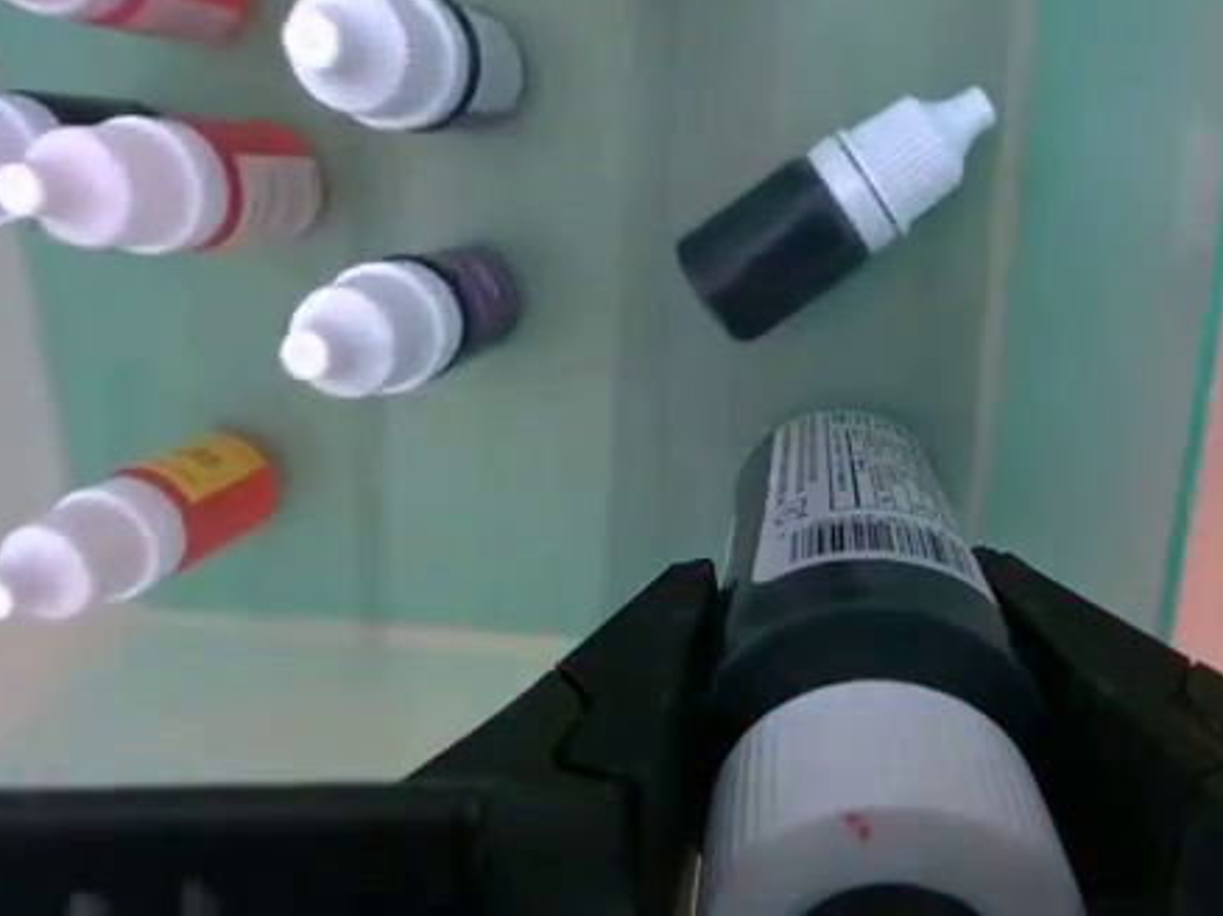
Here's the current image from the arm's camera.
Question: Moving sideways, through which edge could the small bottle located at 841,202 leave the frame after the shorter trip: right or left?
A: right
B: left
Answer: A

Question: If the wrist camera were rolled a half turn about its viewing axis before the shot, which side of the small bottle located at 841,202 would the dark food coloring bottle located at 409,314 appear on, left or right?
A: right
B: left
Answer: A

